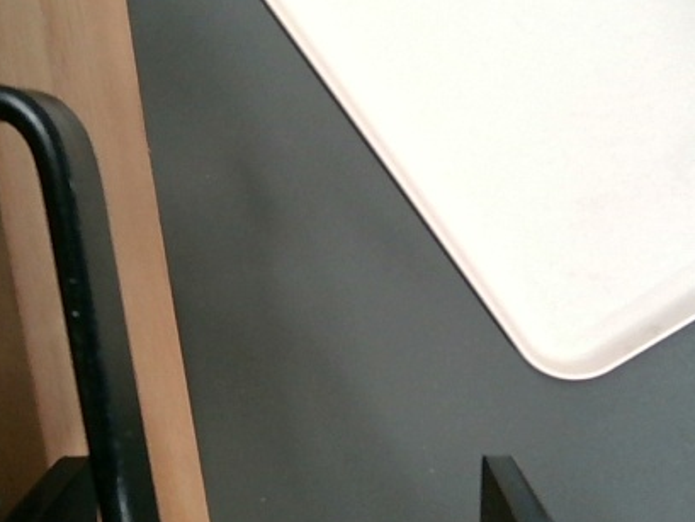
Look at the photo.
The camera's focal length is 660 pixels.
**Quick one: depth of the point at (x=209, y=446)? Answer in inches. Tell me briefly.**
From where the picture was taken, the point at (x=209, y=446) is about 17.1 in away.

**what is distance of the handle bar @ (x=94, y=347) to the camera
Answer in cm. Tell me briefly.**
The distance from the camera to the handle bar @ (x=94, y=347) is 13.3 cm.

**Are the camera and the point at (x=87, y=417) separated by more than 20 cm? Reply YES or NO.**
NO.

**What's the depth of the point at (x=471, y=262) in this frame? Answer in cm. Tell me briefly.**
The z-distance from the camera to the point at (x=471, y=262) is 38.5 cm.

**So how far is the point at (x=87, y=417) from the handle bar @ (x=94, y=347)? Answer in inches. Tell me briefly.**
The distance of the point at (x=87, y=417) from the handle bar @ (x=94, y=347) is about 0.6 in.

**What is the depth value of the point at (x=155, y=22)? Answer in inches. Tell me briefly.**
The distance from the camera to the point at (x=155, y=22) is 15.3 in.

